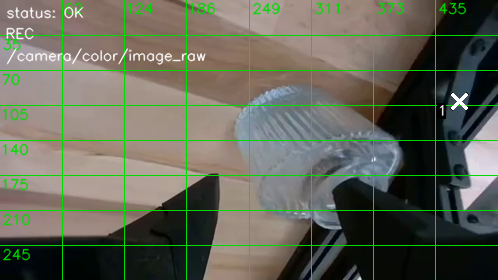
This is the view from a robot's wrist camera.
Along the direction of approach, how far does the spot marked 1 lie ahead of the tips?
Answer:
Around 5.9 cm.
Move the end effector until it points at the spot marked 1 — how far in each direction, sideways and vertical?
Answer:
Right 11.7 cm / up 2.4 cm.
